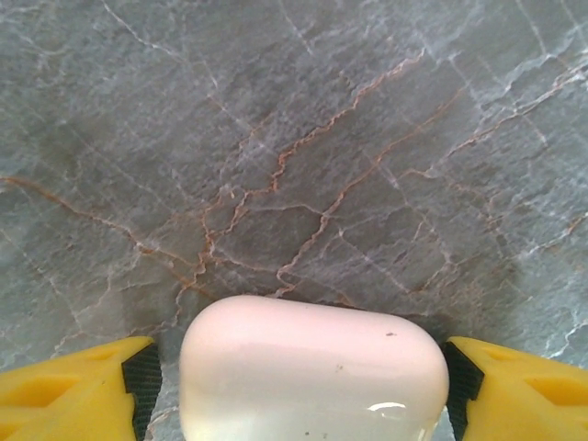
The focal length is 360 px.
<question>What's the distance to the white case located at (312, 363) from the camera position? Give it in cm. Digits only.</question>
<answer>7.5</answer>
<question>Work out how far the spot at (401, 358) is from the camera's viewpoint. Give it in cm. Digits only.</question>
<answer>7.6</answer>
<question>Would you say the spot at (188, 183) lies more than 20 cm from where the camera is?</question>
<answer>no</answer>
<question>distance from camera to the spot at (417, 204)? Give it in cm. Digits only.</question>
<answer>8.0</answer>
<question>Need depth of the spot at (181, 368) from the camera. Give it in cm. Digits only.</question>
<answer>8.0</answer>
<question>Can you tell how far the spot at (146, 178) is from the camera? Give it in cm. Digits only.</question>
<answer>8.1</answer>
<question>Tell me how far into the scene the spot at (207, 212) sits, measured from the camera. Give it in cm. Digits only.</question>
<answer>8.3</answer>
